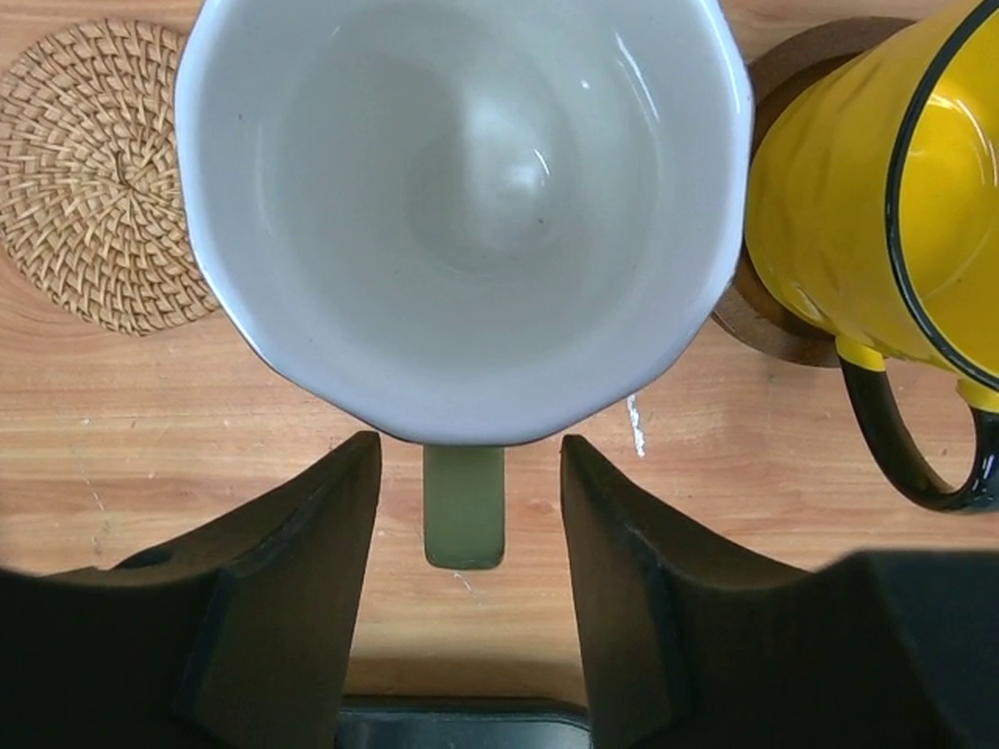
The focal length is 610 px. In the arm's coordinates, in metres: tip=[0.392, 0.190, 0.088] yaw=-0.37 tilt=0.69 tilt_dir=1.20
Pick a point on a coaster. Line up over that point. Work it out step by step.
Coaster: pixel (91, 211)
Spot straight below the gripper: (468, 450)
Offset right in the image: about -0.128 m
Offset up in the image: about 0.062 m
Image right, in the arm's axes = (cos(yaw), sin(yaw)) = (cos(-0.37), sin(-0.37)) = (0.932, -0.362)
Image up, in the arm's axes = (-sin(yaw), cos(yaw)) = (0.362, 0.932)
Move = offset right * image right + offset up * image up = -0.128 * (0.932, -0.362) + 0.062 * (0.362, 0.932) = (-0.097, 0.104) m
New position = tip + move = (0.392, 0.190) + (-0.097, 0.104) = (0.295, 0.294) m
Length of the move = sqrt((-0.097)^2 + 0.104^2) = 0.142 m
Already lined up (within 0.02 m)? 0.142 >= 0.02, so no
